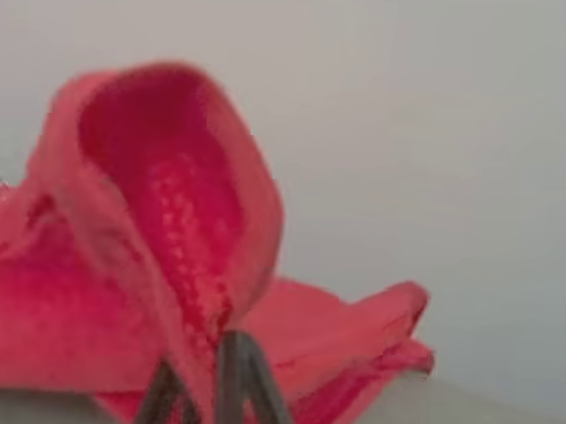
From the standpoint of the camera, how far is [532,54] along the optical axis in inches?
12.93

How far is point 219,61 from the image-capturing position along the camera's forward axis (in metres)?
0.361

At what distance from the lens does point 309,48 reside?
34.8 cm

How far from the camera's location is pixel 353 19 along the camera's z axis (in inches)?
13.19

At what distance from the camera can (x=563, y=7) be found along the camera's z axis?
313mm

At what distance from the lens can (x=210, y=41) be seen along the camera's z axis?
0.356 meters

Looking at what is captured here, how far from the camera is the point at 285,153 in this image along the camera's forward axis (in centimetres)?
38.6

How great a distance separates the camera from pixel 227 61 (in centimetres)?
36.0

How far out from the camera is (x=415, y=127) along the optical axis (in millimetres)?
362
